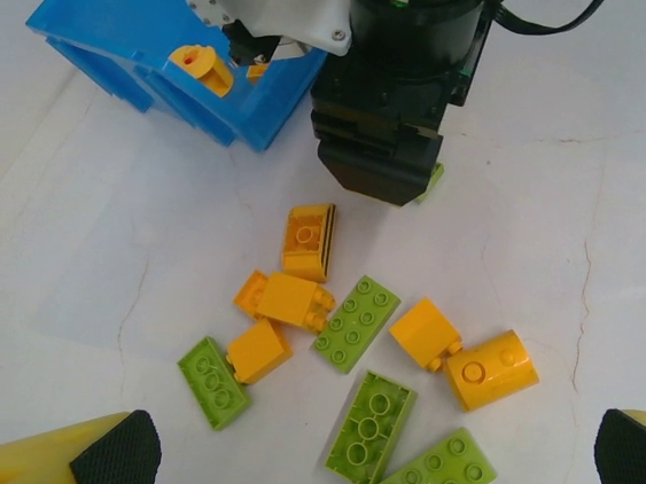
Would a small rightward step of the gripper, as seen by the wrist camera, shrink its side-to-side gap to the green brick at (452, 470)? yes
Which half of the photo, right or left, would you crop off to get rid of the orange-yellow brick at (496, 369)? right
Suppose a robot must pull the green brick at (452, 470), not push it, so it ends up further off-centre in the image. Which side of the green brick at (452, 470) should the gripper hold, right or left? right
